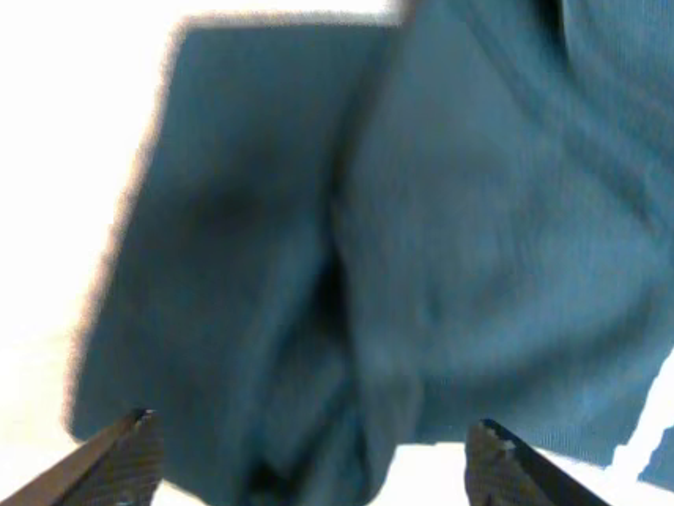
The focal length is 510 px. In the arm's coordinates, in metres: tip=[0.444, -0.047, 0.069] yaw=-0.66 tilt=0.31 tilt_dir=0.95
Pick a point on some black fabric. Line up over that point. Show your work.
Black fabric: pixel (477, 197)
Spot straight below the gripper: (316, 326)
Gap right in the image ≈ 0.050 m
Gap up in the image ≈ 0.043 m
Image right, in the arm's axes = (cos(yaw), sin(yaw)) = (cos(-0.66), sin(-0.66)) = (0.790, -0.613)
Image up, in the arm's axes = (-sin(yaw), cos(yaw)) = (0.613, 0.790)
Move = gap right × image right + gap up × image up = 0.050 × (0.790, -0.613) + 0.043 × (0.613, 0.790) = (0.066, 0.003) m
Target = tip + move = (0.444, -0.047) + (0.066, 0.003) = (0.510, -0.044) m
Length of the move = √(0.066² + 0.003²) = 0.066 m
Lined up already (within 0.02 m)? 0.066 ≥ 0.02, so no
